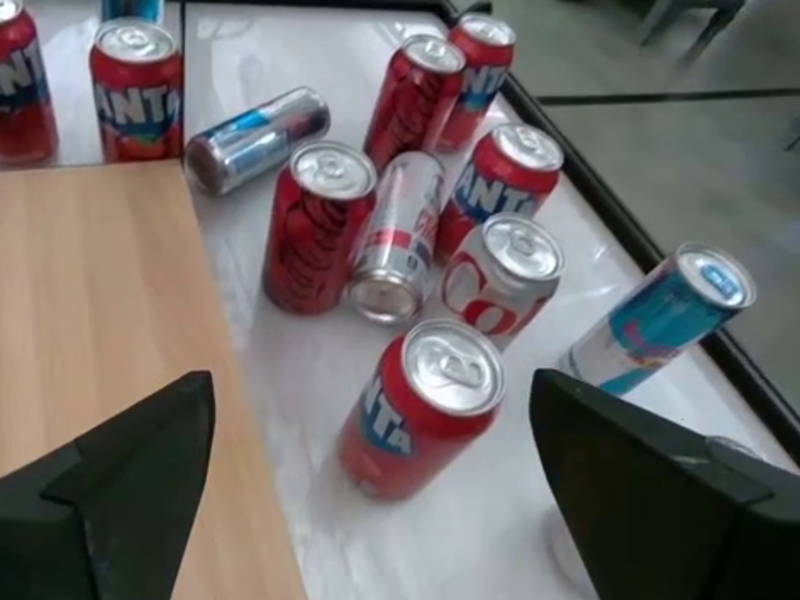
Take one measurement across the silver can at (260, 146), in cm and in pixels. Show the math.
True size ≈ 5.0 cm
Endpoints: (244, 113), (271, 168)
Apparent size = √((271 - 244)² + (168 - 113)²) = 61 px
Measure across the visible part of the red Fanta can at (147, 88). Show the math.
True size ≈ 6.0 cm
Endpoints: (93, 91), (179, 87)
Apparent size = √((179 - 93)² + (91 - 87)²) = 86 px
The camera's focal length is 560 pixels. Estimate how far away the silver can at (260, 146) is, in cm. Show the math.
Distance from the camera = focal length × true size / apparent size = 560 × 5.0 / 61 = 45.9 cm
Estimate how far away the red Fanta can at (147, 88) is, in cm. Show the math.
Distance from the camera = focal length × true size / apparent size = 560 × 6.0 / 86 = 39.1 cm
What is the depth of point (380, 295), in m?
0.406
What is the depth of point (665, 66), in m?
2.963
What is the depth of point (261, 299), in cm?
42.2
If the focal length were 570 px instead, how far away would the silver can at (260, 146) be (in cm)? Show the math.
Distance from the camera = focal length × true size / apparent size = 570 × 5.0 / 61 = 46.7 cm
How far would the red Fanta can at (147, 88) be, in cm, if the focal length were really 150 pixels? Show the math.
Distance from the camera = focal length × true size / apparent size = 150 × 6.0 / 86 = 10.5 cm
